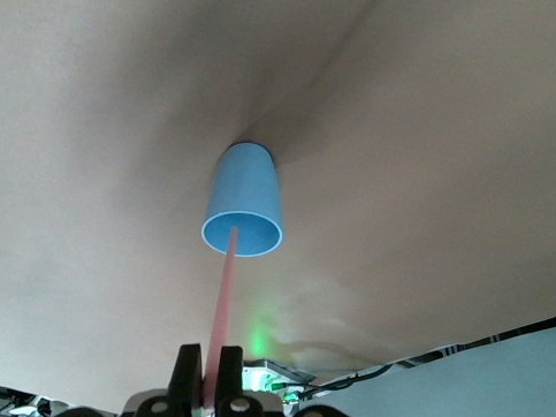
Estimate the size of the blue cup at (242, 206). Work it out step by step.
Physical size ≈ 11.9 cm
Endpoints: (242, 143), (242, 256)
Size in pixels = 256 - 143 = 113 px
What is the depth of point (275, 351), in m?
0.942
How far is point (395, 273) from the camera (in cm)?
66.6
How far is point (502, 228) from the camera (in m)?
0.567
